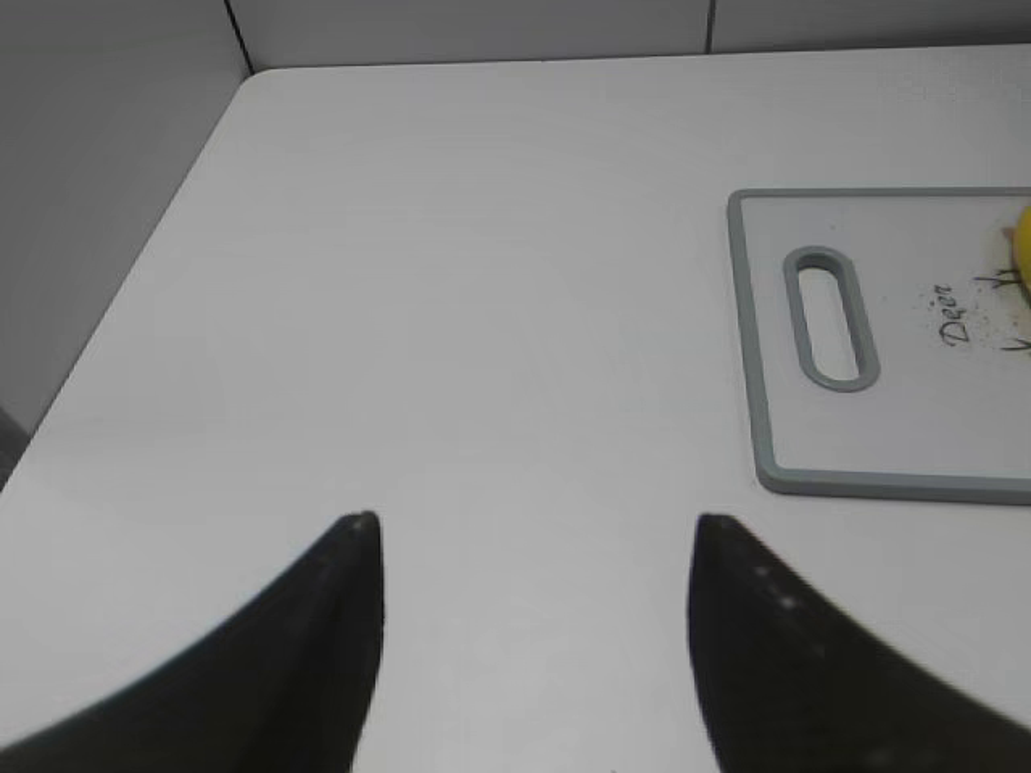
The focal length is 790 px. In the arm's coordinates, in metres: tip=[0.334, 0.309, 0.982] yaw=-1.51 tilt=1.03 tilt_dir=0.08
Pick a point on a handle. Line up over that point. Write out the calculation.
Handle: at (825, 258)
Going straight down, the gripper lands: below the picture
Offset right in the picture ≈ 0.170 m
Offset up in the picture ≈ 0.298 m
Picture right, in the arm's axes = (cos(yaw), sin(yaw)) = (cos(-1.51), sin(-1.51)) = (0.061, -0.998)
Picture up, in the arm's axes = (-sin(yaw), cos(yaw)) = (0.998, 0.061)
Move = offset right × picture right + offset up × picture up = 0.170 × (0.061, -0.998) + 0.298 × (0.998, 0.061) = (0.308, -0.151) m
New position = tip + move = (0.334, 0.309) + (0.308, -0.151) = (0.642, 0.158) m
Length of the move = √(0.308² + (-0.151)²) = 0.343 m
Lined up before the move (within 0.02 m)? 0.343 ≥ 0.02, so no
